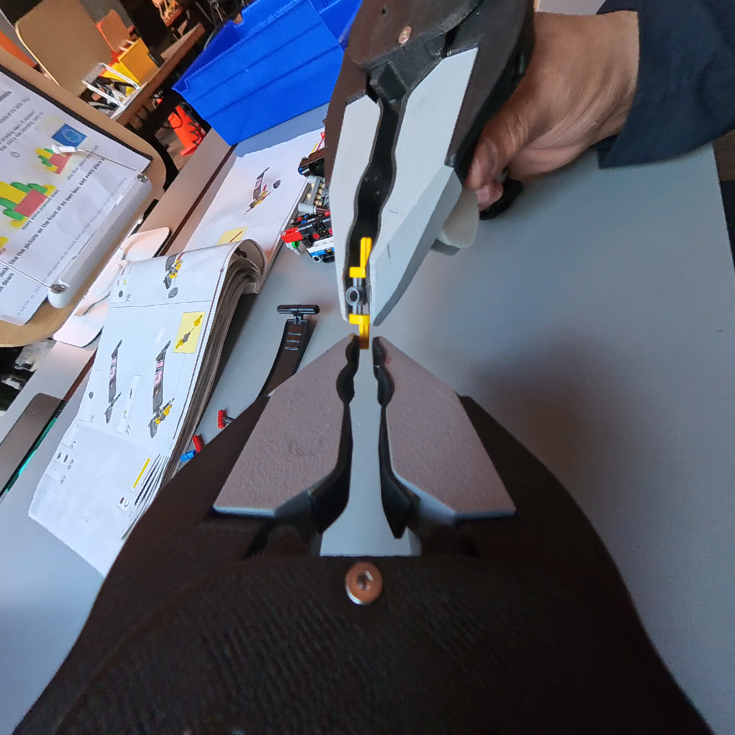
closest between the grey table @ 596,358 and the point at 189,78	the grey table @ 596,358
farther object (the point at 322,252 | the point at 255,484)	the point at 322,252
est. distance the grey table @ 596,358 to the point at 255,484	164 millimetres
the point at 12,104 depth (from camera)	371 millimetres
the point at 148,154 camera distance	448 millimetres
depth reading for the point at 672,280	152 millimetres
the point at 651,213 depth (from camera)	172 millimetres
